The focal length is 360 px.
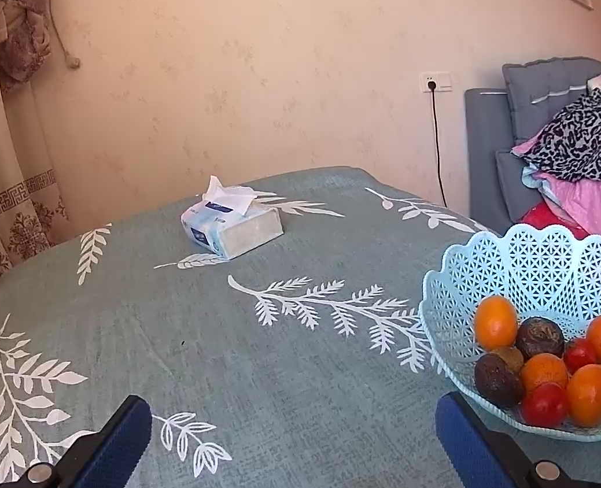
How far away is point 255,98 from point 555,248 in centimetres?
111.1

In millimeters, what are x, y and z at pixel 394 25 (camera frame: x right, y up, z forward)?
(377, 904, 1224)

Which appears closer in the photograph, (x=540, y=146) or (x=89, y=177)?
(x=89, y=177)

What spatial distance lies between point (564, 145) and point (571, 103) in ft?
1.315

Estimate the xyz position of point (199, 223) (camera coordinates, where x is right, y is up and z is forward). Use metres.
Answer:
(-0.133, 0.029, 0.460)

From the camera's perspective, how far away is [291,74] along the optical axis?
46.58 inches

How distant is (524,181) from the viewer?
129.0cm

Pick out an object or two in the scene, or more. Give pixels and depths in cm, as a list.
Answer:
- teal leaf-print cloth (238, 377): 25.8 cm
- tissue pack (232, 226): 42.9 cm

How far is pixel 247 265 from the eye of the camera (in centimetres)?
41.5

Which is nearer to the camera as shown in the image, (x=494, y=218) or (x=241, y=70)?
(x=241, y=70)

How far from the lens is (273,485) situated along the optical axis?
0.555ft

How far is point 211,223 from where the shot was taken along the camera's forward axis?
44.5 cm

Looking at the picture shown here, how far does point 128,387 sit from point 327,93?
1.225 metres

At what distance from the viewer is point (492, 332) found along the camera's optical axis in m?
0.221

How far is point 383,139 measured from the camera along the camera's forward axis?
54.17 inches

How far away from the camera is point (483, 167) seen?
1455mm

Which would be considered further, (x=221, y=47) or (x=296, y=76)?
(x=296, y=76)

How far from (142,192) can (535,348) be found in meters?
1.207
